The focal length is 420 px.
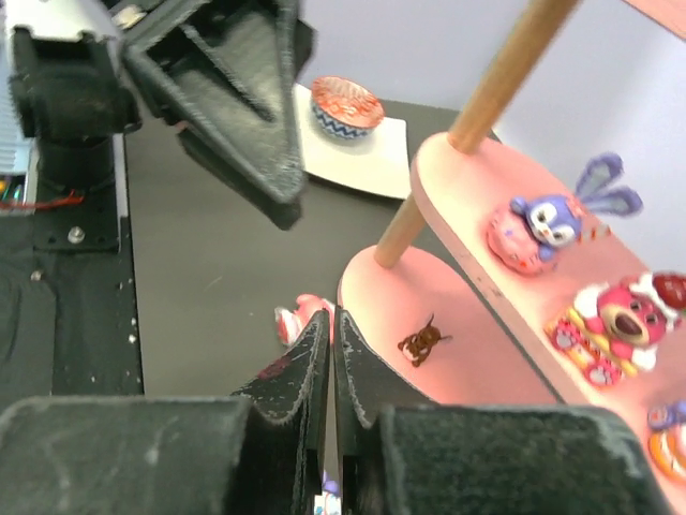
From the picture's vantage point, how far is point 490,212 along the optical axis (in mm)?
319

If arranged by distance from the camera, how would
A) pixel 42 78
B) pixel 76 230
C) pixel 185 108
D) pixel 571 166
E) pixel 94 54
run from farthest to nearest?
pixel 571 166 → pixel 76 230 → pixel 94 54 → pixel 42 78 → pixel 185 108

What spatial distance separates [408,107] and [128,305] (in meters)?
0.647

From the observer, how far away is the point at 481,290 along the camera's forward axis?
28.2 centimetres

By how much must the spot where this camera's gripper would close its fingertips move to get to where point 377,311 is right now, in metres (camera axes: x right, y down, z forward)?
(0.040, 0.033, 0.291)

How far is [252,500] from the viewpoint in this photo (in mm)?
32

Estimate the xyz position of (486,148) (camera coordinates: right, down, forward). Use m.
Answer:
(0.132, -0.103, 0.385)

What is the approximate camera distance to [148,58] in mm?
160

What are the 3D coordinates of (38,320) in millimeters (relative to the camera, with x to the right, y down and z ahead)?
(-249, 48, 339)

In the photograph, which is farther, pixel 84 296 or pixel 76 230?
pixel 76 230

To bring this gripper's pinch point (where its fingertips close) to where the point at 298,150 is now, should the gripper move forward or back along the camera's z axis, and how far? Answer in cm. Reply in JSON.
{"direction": "forward", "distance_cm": 2.9}

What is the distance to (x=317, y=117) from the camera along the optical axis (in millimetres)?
604

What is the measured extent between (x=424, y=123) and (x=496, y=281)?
60.2 cm

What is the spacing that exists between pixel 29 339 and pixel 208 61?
0.941ft

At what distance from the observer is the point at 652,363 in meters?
0.228

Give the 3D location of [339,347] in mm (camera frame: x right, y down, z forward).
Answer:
(-1, 22, 106)

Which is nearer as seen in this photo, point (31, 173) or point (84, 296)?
point (84, 296)

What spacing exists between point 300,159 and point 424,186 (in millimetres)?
158

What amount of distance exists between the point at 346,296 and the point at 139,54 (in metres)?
0.315

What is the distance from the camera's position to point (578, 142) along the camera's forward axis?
2.521 ft

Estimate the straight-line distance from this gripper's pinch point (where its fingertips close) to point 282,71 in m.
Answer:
0.108

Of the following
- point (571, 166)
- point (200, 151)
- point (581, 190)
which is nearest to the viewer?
point (200, 151)

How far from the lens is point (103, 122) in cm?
35.8

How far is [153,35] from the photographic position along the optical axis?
0.159 m

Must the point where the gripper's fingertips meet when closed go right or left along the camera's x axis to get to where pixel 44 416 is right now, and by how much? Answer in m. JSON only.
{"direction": "left", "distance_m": 0.020}

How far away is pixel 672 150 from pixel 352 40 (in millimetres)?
549

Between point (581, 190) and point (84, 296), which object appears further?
point (84, 296)
